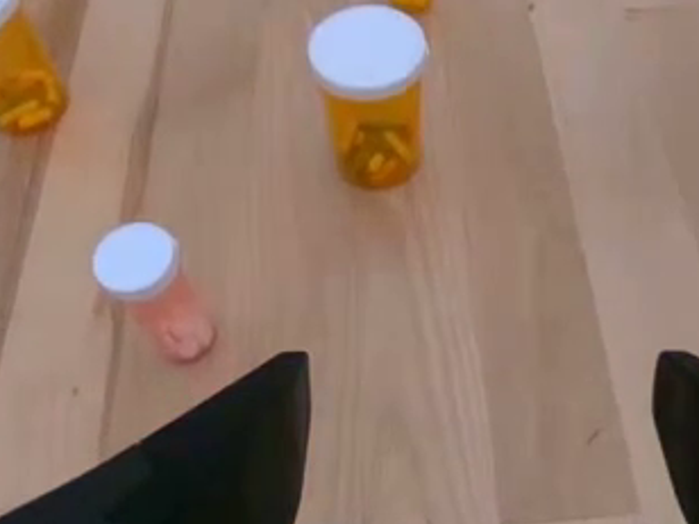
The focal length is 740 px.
Can you tell how far point (414, 205) is from the camera (cm)? Reply in plain English.
Answer: Somewhere near 31.7 cm.
Is point (71, 359) less than 40 cm out from the lens? Write 1 for yes and 0 for no.
Answer: 1
From the camera's point of view, is point (110, 39) or point (657, 348) farther away? Reply in plain English.
Answer: It would be point (110, 39).
Looking at this photo, what's the depth of point (266, 89) (cm)? Reply in plain English.
Answer: That's 36.1 cm.
How far do you reckon point (266, 89) is from point (657, 348) (cm)? Reply in plain English.
Answer: Best guess: 21.5 cm.
Please compute the straight-line distance between point (14, 107) and point (414, 205). (Unit: cm) Reply in plain English.
Answer: Around 19.2 cm, point to point.
What depth would a depth sensor at the camera report for point (1, 207) (cm)? Reply in plain English.
Answer: About 33.9 cm.
